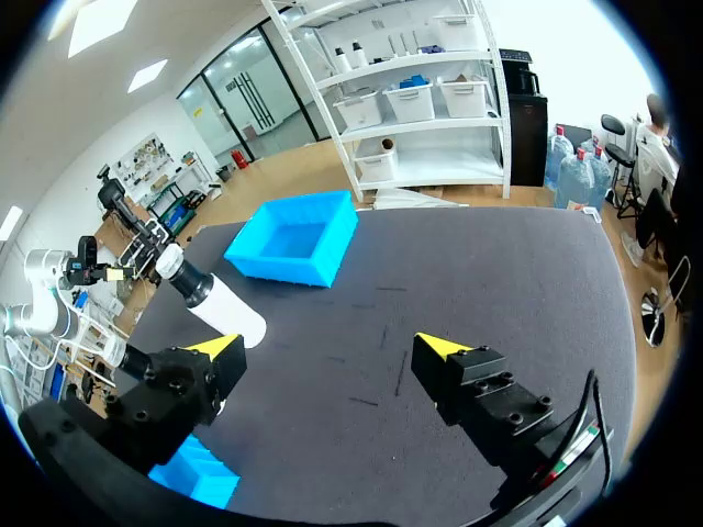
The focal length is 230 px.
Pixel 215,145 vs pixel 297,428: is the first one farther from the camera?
yes
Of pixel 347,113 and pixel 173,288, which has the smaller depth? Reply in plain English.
Pixel 173,288 is nearer.
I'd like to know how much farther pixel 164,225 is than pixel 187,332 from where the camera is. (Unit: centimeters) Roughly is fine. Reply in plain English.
by 268 cm
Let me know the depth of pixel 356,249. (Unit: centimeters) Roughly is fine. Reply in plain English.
Roughly 40 cm from the viewpoint.
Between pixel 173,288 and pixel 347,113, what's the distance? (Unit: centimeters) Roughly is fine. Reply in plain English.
Around 136 cm, point to point.
